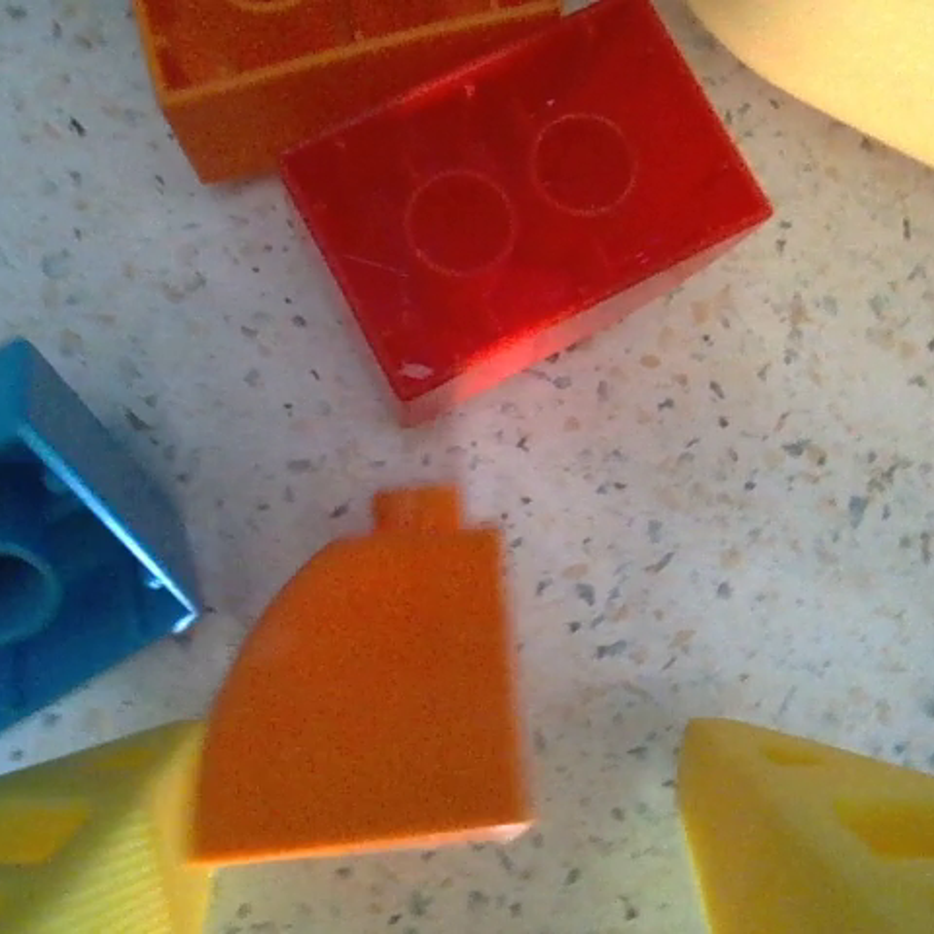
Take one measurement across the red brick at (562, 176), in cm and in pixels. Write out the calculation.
True size ≈ 4.7 cm
Edge pixels: (343, 293), (707, 100)
Size in the image = sqrt((707 - 343)^2 + (293 - 100)^2) = 412 px
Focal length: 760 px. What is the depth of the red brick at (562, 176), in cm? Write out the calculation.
Depth = focal length * true size / size in the image = 760 * 4.7 / 412 = 8.7 cm
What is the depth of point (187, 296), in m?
0.10
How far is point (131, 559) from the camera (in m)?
0.09
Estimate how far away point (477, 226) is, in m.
0.09
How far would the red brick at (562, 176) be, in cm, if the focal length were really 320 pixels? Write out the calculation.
Depth = focal length * true size / size in the image = 320 * 4.7 / 412 = 3.7 cm
